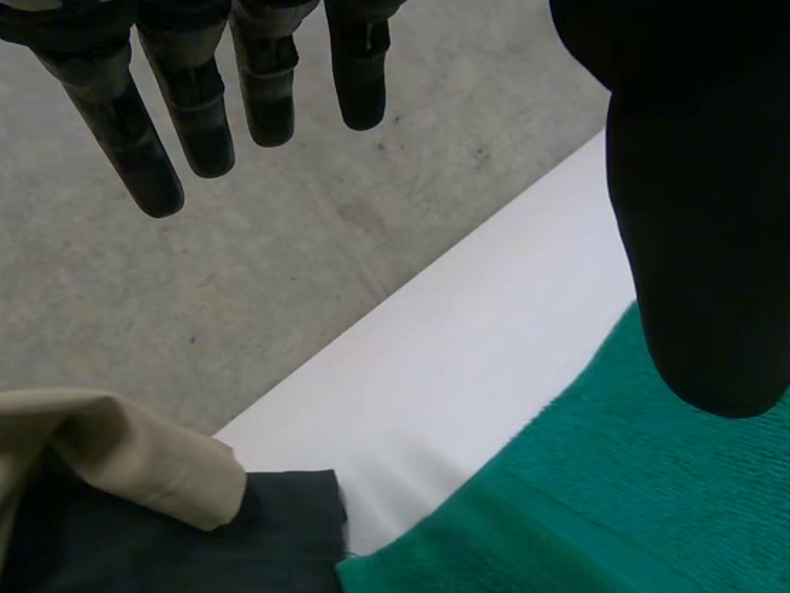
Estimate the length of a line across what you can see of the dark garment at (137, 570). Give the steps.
Real size ≈ 13.9 cm
Endpoints: (4, 570), (332, 570)
Apparent size = 332 − 4 = 328 px
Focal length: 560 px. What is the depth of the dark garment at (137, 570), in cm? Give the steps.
Distance from the camera = focal length × real size / apparent size = 560 × 13.9 / 328 = 23.7 cm
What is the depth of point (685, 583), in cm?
19.5
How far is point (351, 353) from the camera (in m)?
0.595
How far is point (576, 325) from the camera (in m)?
0.373
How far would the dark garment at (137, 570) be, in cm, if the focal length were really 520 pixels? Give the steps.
Distance from the camera = focal length × real size / apparent size = 520 × 13.9 / 328 = 22.0 cm
